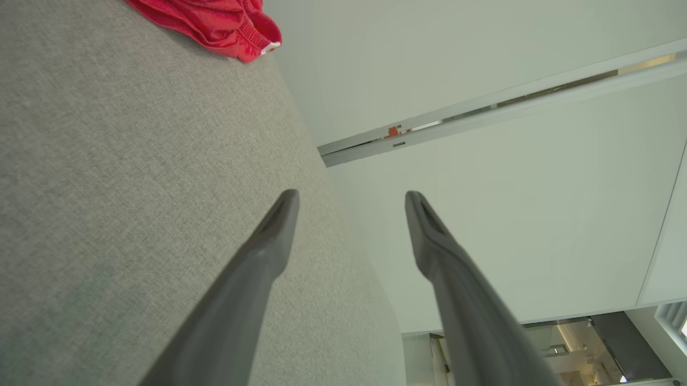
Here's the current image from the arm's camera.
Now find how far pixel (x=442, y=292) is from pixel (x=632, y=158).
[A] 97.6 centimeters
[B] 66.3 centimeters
A

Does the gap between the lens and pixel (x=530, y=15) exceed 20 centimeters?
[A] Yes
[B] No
A

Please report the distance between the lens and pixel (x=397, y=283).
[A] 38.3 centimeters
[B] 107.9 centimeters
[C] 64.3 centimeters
B

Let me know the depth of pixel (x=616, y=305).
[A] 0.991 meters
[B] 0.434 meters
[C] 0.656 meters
A

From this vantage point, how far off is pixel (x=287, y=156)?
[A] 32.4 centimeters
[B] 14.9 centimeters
A

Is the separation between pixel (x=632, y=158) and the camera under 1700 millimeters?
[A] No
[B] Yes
B

